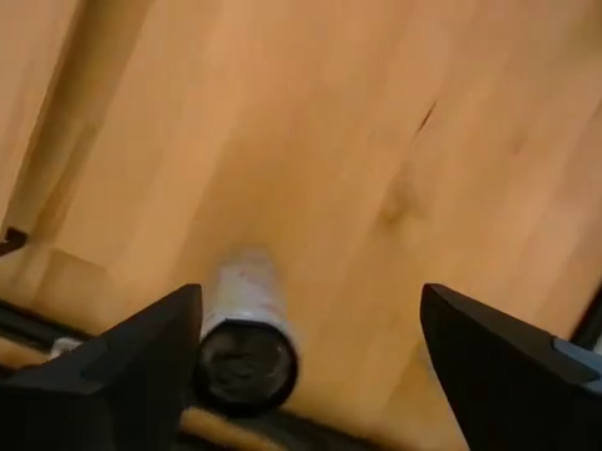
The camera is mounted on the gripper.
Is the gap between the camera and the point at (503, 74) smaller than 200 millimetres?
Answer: No.
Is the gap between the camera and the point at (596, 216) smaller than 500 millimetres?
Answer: Yes.
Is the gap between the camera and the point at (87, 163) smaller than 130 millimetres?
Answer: No.
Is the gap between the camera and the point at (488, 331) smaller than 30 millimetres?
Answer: No.
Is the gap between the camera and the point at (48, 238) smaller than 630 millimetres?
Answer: Yes.
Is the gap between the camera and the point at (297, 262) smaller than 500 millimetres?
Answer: Yes.
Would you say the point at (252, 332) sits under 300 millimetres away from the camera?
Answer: Yes.
